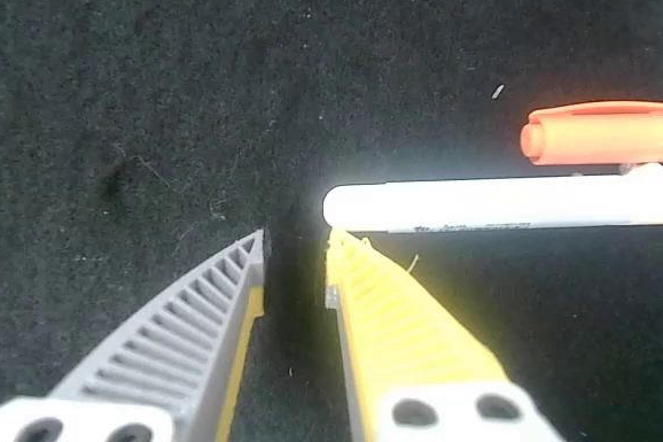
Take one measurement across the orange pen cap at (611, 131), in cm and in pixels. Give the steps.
Actual span ~ 1.7 cm
Edge pixels: (611, 101), (611, 163)
Apparent span = 163 - 101 = 62 px
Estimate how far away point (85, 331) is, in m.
0.159
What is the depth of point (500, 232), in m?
0.155
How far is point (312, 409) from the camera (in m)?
0.151
